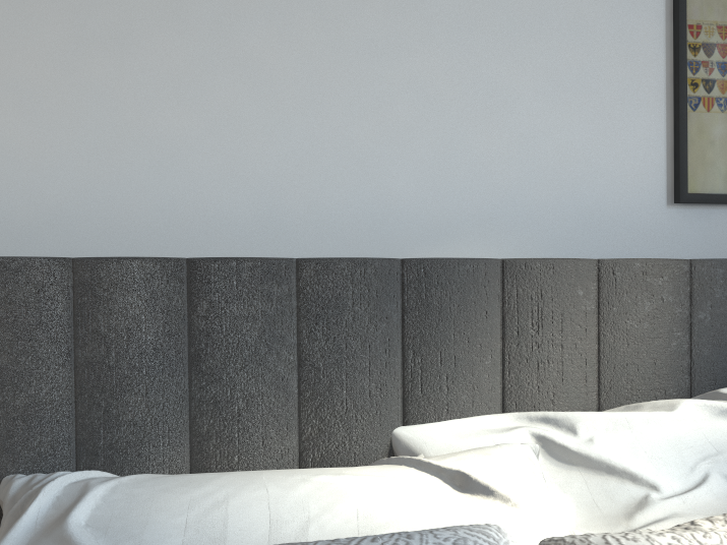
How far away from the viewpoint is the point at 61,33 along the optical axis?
1.48 meters

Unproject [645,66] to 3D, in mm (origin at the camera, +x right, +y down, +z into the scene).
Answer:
(524, -383, 1719)

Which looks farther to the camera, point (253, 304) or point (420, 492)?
point (253, 304)

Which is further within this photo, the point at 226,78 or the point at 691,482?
the point at 226,78

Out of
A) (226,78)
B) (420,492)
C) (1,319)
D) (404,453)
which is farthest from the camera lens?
(226,78)

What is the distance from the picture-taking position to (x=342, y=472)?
124 cm

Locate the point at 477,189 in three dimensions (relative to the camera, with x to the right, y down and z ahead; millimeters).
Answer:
(204, -149, 1638)

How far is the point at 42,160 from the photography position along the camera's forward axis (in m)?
1.46

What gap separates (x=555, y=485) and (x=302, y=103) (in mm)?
758

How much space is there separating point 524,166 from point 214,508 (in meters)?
0.86

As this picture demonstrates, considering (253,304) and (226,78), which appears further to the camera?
(226,78)

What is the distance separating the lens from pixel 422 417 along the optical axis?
4.71 feet

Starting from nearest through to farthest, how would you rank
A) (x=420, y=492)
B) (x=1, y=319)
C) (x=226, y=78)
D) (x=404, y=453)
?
1. (x=420, y=492)
2. (x=1, y=319)
3. (x=404, y=453)
4. (x=226, y=78)

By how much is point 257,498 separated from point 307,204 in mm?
578

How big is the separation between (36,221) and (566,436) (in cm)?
92

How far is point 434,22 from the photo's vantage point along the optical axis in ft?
5.33

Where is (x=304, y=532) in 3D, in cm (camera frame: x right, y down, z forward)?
(-7, 32, 110)

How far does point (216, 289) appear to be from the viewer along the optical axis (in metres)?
1.36

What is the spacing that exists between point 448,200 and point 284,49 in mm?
392

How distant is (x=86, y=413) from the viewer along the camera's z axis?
132cm

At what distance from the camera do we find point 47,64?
57.9 inches

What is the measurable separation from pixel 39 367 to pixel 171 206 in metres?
0.36

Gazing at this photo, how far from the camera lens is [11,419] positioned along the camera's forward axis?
4.23 feet
